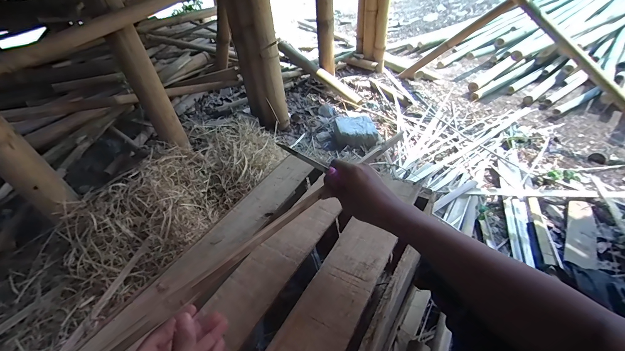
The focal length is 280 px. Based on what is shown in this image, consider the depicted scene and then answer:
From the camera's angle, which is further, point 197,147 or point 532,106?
point 532,106

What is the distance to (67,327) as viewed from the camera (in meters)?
0.749

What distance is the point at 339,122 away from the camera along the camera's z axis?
1455mm

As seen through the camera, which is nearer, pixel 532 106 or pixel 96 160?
pixel 96 160

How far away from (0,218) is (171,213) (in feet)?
2.594

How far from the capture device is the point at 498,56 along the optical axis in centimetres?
215.0

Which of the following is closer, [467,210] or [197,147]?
[467,210]

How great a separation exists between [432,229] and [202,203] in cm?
85.0

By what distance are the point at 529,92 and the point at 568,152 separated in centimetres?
75.5

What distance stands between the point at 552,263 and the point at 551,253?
0.046 meters

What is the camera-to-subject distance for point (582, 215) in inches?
38.74

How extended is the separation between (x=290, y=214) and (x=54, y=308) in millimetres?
862

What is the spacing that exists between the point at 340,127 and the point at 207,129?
2.116 feet

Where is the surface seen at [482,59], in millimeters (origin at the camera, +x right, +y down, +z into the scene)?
(1377, -936, 2225)

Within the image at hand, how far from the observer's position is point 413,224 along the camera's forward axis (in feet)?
1.257

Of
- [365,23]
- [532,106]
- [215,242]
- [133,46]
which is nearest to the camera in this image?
[215,242]

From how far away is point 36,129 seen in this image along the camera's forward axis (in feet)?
4.028

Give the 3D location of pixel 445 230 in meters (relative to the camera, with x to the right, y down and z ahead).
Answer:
(0.180, 0.075, 0.372)

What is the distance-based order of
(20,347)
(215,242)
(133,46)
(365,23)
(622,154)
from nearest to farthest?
(215,242) → (20,347) → (133,46) → (622,154) → (365,23)

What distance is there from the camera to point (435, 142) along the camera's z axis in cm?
141.1

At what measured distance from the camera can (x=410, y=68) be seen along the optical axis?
1.856 metres

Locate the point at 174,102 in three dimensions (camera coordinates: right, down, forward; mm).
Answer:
(-884, -469, 1760)

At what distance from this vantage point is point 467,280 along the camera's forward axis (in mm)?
357
